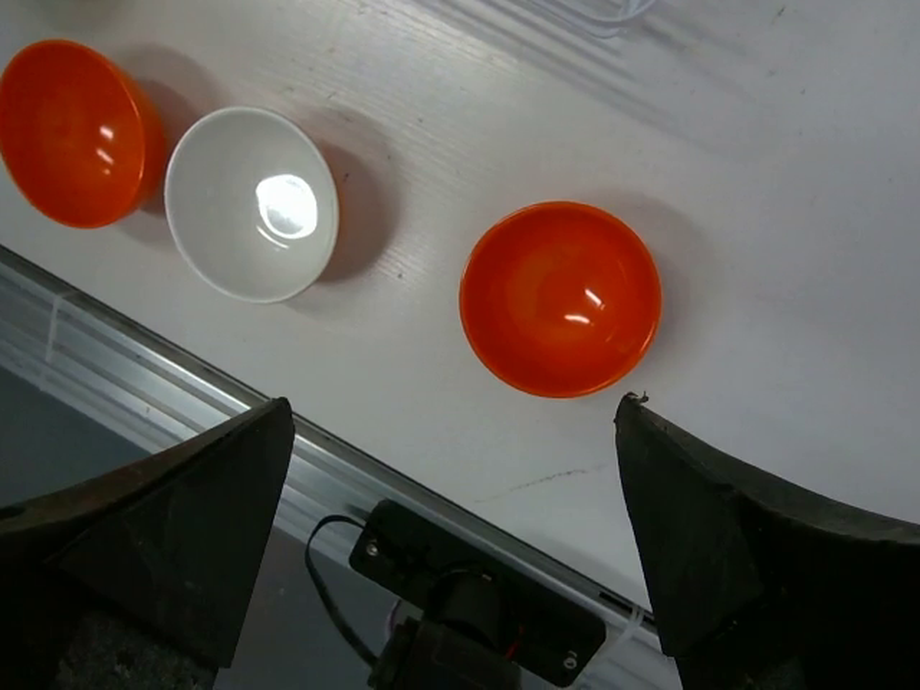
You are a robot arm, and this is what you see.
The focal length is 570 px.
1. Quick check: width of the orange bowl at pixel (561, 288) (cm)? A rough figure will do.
roughly 11 centimetres
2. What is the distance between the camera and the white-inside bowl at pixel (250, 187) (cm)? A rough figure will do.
About 39 centimetres from the camera.
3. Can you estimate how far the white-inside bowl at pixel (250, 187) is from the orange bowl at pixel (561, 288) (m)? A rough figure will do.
They're about 0.22 metres apart.
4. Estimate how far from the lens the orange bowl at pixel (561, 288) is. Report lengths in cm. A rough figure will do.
35 centimetres, roughly.
